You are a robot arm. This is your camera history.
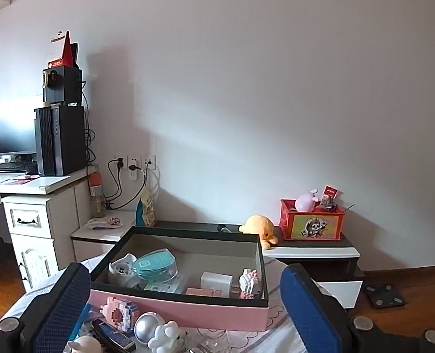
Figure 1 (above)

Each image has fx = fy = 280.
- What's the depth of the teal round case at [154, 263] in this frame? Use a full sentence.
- The depth of the teal round case at [154, 263] is 0.425m.
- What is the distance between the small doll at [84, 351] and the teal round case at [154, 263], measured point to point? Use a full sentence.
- The distance of the small doll at [84, 351] from the teal round case at [154, 263] is about 0.187m.
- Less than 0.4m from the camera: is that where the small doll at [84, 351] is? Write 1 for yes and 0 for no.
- 1
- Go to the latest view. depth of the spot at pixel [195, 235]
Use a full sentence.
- The image puts the spot at pixel [195, 235] at a depth of 0.588m.
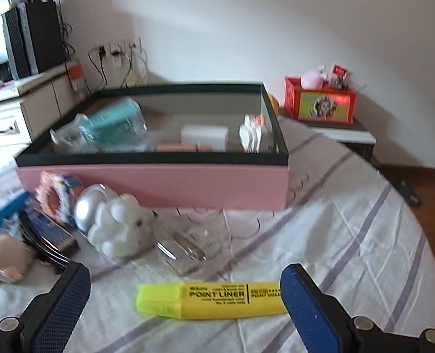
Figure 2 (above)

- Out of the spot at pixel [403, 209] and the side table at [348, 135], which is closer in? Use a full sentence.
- Of the side table at [348, 135] and the spot at pixel [403, 209], the one nearer the lens is the spot at pixel [403, 209].
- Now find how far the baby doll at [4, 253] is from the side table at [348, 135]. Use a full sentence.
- Measured point to point, the side table at [348, 135] and the baby doll at [4, 253] are 1.269m apart.
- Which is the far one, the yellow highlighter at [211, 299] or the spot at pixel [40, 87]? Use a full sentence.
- When the yellow highlighter at [211, 299] and the spot at pixel [40, 87] are compared by camera distance, the farther is the spot at pixel [40, 87].
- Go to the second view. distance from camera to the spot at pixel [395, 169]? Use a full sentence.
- The estimated depth of the spot at pixel [395, 169] from the camera is 1.600m.
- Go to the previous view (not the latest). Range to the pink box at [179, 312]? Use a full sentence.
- From where the picture was taken, the pink box at [179, 312] is about 0.363m away.
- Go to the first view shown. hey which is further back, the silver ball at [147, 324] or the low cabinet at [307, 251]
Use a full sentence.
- Of the silver ball at [147, 324] and the low cabinet at [307, 251], the one sitting further away is the low cabinet.
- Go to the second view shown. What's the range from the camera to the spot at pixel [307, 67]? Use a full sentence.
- The camera sees the spot at pixel [307, 67] at a depth of 1.330m.
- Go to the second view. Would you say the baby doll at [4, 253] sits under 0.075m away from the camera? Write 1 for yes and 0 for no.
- 0
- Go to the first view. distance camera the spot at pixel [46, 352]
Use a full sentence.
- The z-distance from the camera to the spot at pixel [46, 352] is 0.058m.
